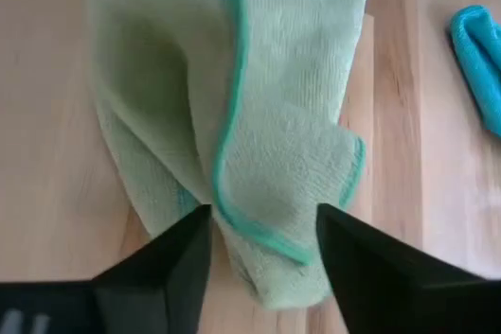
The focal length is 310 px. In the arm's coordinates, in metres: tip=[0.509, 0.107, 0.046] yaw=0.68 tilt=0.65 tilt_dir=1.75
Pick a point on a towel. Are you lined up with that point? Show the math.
Towel: pixel (496, 55)
Going straight down, the gripper lands at: (243, 218)
Error right in the image ≈ 0.233 m
Error up in the image ≈ 0.133 m
Image right, in the arm's axes = (cos(yaw), sin(yaw)) = (cos(0.68), sin(0.68)) = (0.778, 0.629)
Image up, in the arm's axes = (-sin(yaw), cos(yaw)) = (-0.629, 0.778)
Move = error right × image right + error up × image up = 0.233 × (0.778, 0.629) + 0.133 × (-0.629, 0.778) = (0.098, 0.250) m
New position = tip + move = (0.509, 0.107) + (0.098, 0.250) = (0.607, 0.357) m
Length of the move = √(0.098² + 0.250²) = 0.269 m
Lined up (within 0.02 m)? 0.269 ≥ 0.02, so no
